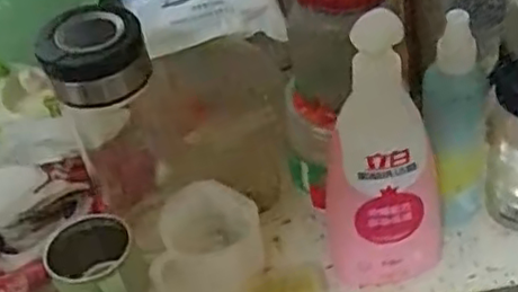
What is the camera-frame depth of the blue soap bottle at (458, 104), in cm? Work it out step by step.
Edge pixels: (454, 8), (454, 225)
Physical span across the line of sight ~ 16.3 cm
Apparent span = 225 - 8 = 217 px
Focal length ~ 720 px
Depth = focal length * physical span / apparent span = 720 * 16.3 / 217 = 54.1 cm
